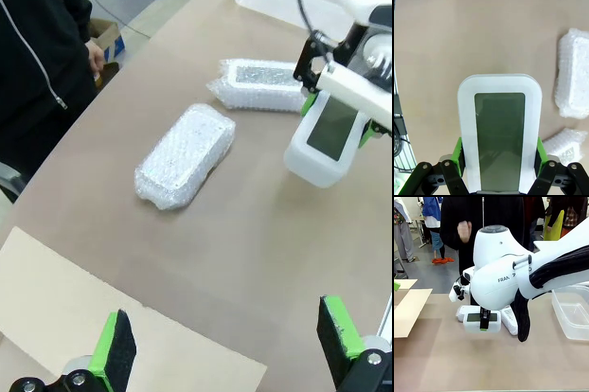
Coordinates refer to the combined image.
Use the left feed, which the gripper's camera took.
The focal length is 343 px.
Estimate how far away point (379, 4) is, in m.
0.186
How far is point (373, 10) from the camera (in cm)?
19.1
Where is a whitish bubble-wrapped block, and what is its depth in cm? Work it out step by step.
Location: (186, 157)
Endpoints: (160, 139), (208, 175)
Size in pixels = sqrt((208 - 160)^2 + (175 - 139)^2) = 60 px
Actual size: about 8.8 cm
Depth = focal length * actual size / size in pixels = 343 * 8.8 / 60 = 50.3 cm
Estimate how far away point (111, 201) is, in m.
0.516
